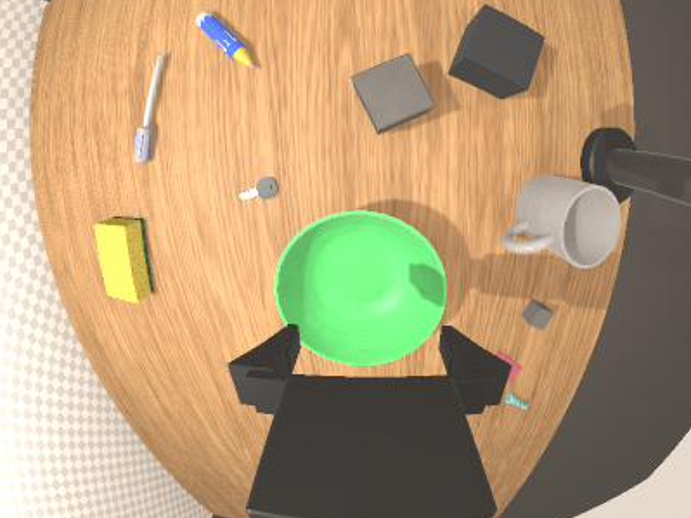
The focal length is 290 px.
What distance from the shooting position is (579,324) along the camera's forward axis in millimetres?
299

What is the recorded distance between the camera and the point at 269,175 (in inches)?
10.76

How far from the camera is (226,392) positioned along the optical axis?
38.6 cm

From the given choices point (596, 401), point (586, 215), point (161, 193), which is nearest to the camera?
point (586, 215)

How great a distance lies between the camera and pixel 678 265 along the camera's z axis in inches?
32.29

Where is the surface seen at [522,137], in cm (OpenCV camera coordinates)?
(17.0, -12.2, 23.4)

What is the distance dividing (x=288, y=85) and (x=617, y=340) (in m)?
1.74

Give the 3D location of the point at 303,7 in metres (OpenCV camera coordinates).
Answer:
(-0.050, -0.243, 0.211)

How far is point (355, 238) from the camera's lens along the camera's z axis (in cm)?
28.1

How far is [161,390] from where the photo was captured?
410 mm

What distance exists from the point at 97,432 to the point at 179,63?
2.225ft

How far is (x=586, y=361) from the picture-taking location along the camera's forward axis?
0.32m

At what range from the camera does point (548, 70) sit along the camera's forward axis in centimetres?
20.4

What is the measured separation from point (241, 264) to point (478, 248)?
0.25m

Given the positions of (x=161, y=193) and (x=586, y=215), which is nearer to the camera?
(x=586, y=215)

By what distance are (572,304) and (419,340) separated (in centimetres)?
22.0

